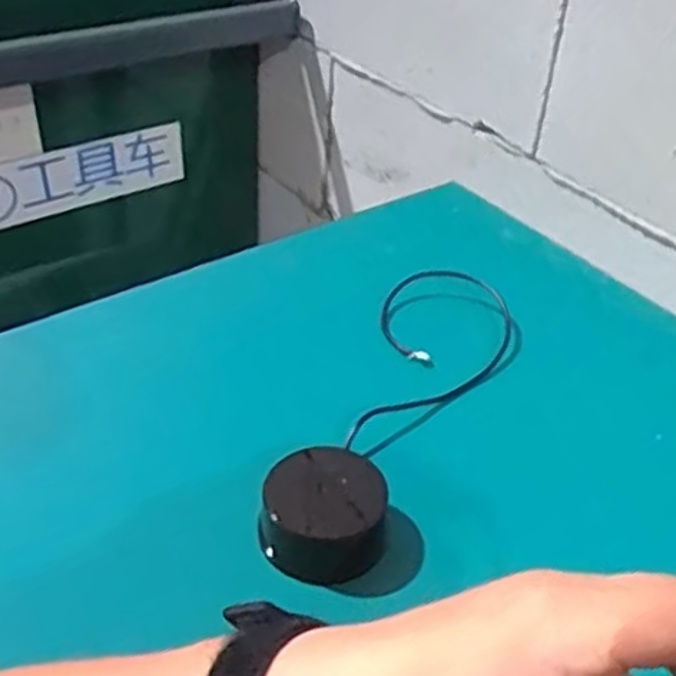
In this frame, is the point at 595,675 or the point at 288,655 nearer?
the point at 595,675

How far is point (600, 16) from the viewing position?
0.638 m

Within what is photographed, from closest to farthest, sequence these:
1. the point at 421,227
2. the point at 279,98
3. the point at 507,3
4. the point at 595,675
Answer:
the point at 595,675, the point at 507,3, the point at 421,227, the point at 279,98

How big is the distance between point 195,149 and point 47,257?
11.82 inches

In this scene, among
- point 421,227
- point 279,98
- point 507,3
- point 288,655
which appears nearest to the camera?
point 288,655

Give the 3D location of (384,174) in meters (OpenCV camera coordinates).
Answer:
(0.051, -0.175, 0.910)

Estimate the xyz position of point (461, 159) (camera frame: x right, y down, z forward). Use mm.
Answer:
(120, -171, 813)

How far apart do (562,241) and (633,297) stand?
0.090 m

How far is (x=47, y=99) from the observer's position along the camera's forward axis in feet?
2.836

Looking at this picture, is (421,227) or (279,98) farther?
(279,98)

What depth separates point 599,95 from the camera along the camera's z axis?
0.664m

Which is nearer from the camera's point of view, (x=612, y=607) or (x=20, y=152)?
(x=612, y=607)

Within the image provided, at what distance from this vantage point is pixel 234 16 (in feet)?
2.920

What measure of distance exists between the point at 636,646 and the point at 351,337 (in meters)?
0.480

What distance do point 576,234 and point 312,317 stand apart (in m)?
0.249

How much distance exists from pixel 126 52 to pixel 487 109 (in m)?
0.361

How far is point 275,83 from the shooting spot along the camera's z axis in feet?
3.333

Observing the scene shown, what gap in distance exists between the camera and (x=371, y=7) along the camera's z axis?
83.4 cm

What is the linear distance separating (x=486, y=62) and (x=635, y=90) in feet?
0.476

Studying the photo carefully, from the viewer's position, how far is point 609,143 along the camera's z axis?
674mm

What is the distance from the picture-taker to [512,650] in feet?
0.649

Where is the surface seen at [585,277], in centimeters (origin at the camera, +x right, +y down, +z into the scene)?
(21.1, -5.2, 71.0)

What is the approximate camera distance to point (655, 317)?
67.4cm
